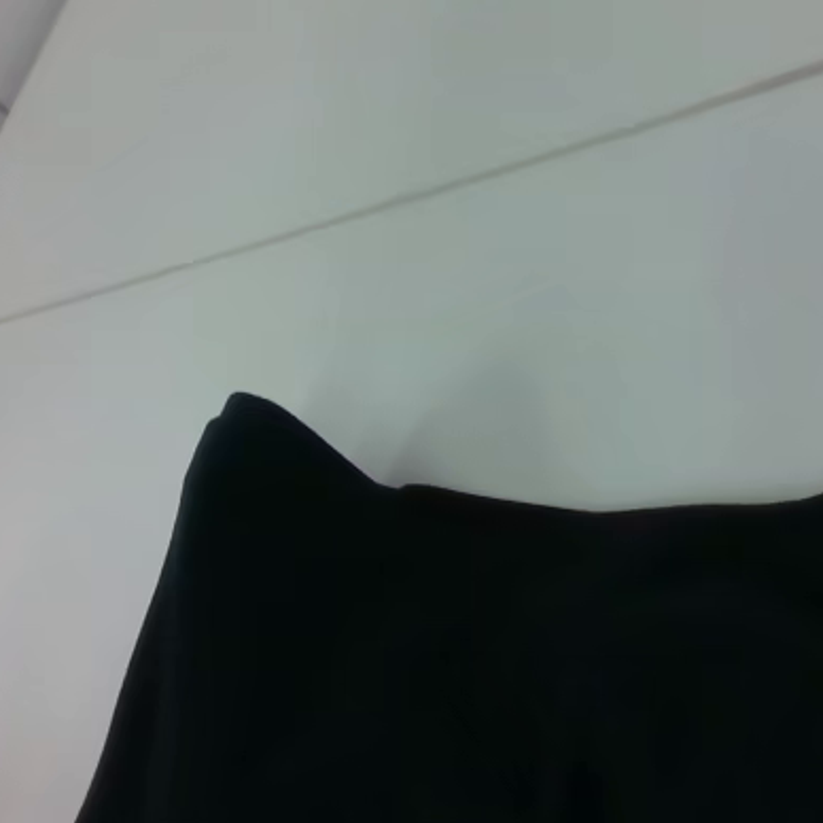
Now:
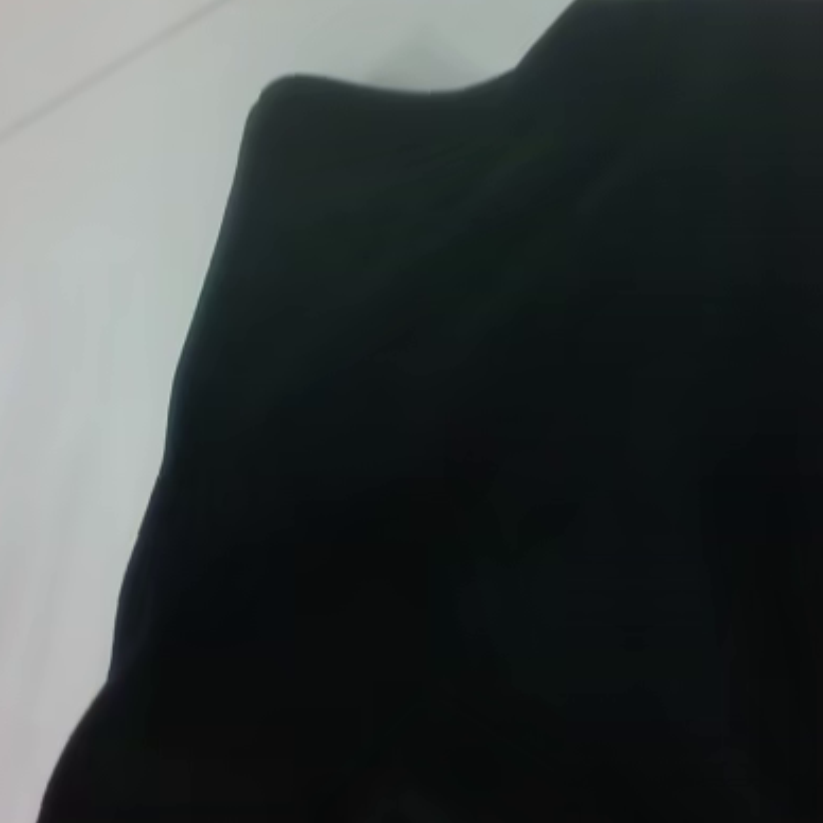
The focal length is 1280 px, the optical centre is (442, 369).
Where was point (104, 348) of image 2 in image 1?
[108, 584]
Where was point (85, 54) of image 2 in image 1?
[135, 249]
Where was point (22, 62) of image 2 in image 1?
[58, 241]
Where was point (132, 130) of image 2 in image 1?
[179, 343]
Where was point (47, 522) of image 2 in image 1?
[1, 782]
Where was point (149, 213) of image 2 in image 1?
[187, 439]
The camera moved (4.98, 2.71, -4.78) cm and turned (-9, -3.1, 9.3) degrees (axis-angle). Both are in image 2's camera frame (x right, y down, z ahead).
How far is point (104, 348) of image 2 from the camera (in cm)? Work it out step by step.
Match in image 1: (108, 584)
Lens distortion: small
Corrected for the turn = (108, 584) rotated by (9, 3.1, -9.3) degrees = (208, 424)
Shift in x = 208 - 104 = 104 px
Pixels from centre = 208 - 442 = -234 px
Depth = (focal length · move right - pixels from centre · move ahead) / shift = (1280 · 4.98 - (-234) · (-4.78)) / 104 = (6374.4 - 1118.52) / 104 = 5255.88 / 104 = 50.5 cm
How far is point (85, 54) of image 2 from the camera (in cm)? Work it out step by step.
Match in image 1: (135, 249)
Lens distortion: small
Corrected for the turn = (135, 249) rotated by (9, 3.1, -9.3) degrees = (169, 92)
Shift in x = 169 - 85 = 84 px
Pixels from centre = 169 - 442 = -273 px
Depth = (focal length · move right - pixels from centre · move ahead) / shift = (1280 · 4.98 - (-273) · (-4.78)) / 84 = (6374.4 - 1304.94) / 84 = 5069.46 / 84 = 60.4 cm
